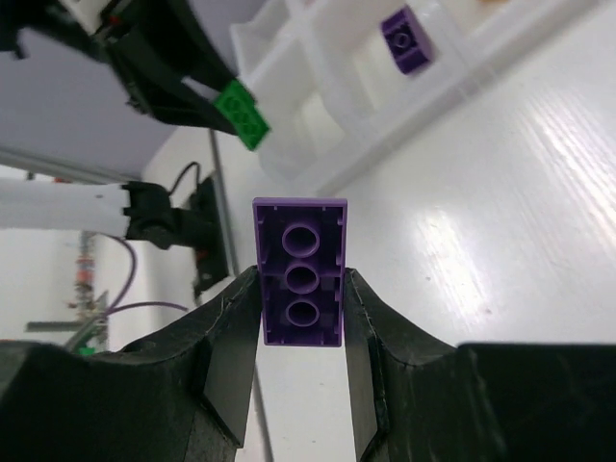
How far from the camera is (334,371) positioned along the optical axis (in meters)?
0.427

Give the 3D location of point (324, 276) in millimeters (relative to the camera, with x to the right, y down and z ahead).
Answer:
(3, 17, 134)

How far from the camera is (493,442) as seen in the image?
0.095ft

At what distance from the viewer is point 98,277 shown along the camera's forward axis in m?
1.014

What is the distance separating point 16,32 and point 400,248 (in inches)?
15.60

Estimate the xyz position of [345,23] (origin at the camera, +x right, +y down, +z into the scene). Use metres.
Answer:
(0.036, -0.252, 0.461)

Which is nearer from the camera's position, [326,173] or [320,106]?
[326,173]

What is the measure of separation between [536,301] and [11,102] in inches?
33.59

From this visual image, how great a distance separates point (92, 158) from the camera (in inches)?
32.45

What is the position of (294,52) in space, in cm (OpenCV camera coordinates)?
(-2.7, -22.5, 47.9)

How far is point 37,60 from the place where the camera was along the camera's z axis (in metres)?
0.618

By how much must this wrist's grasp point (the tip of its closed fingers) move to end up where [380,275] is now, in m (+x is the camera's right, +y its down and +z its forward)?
(0.075, 0.032, 0.258)

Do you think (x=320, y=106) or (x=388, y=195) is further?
(x=320, y=106)

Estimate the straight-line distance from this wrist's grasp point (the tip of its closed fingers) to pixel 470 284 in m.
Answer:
0.243

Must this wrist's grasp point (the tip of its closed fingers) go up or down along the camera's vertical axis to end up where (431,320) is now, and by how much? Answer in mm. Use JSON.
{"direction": "down", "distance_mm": 69}

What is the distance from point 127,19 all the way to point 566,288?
1.284ft

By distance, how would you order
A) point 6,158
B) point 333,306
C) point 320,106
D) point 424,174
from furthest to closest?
point 6,158, point 320,106, point 424,174, point 333,306

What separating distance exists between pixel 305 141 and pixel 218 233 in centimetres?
21.7

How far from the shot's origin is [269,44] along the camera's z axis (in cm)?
62.4

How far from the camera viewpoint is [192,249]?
0.661 metres

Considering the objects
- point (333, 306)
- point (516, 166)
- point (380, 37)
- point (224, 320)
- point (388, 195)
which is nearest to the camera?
point (224, 320)

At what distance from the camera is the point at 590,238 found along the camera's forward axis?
0.285m

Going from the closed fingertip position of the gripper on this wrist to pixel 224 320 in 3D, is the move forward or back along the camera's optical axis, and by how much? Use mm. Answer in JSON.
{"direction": "back", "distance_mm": 57}

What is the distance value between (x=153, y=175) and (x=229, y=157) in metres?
0.295

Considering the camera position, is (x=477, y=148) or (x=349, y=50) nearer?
(x=477, y=148)

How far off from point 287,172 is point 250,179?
0.151 meters

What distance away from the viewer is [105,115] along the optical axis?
74.6cm
